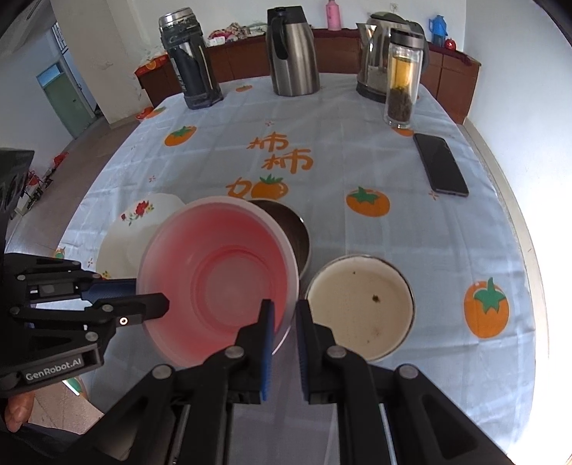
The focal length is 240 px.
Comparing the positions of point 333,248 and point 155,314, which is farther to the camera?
point 333,248

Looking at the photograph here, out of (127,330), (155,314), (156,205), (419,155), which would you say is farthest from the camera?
(419,155)

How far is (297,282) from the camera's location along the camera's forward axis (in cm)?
12.4

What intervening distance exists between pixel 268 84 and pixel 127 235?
0.594m

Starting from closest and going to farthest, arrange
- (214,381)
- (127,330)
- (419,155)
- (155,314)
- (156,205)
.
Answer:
(214,381)
(155,314)
(127,330)
(156,205)
(419,155)

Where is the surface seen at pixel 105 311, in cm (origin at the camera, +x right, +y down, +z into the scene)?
(-10.1, 4.2, 9.7)

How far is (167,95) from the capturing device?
2199 mm

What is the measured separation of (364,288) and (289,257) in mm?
156

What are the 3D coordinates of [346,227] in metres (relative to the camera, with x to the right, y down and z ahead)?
(0.079, -0.007, 0.301)

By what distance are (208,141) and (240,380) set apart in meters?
0.502

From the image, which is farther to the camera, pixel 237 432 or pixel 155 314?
pixel 237 432

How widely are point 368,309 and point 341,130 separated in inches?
13.54

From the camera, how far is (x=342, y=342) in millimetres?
221

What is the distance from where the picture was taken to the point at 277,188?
14.01 inches

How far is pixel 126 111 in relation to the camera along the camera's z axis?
2825 millimetres

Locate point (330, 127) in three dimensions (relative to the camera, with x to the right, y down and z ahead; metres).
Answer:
(0.091, -0.213, 0.438)

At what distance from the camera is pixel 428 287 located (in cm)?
24.0

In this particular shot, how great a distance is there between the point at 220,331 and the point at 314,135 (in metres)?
0.385

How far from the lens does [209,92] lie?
0.565m

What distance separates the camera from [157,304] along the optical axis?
135mm

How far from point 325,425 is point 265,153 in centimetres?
42.0

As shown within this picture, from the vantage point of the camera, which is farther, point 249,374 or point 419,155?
point 419,155

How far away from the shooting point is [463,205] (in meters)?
0.297
